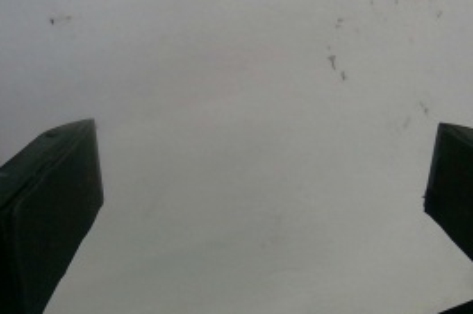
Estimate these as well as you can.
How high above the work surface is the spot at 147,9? 0.0in.
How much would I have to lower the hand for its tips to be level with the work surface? 3.6in.
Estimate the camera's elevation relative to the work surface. 7.9in.
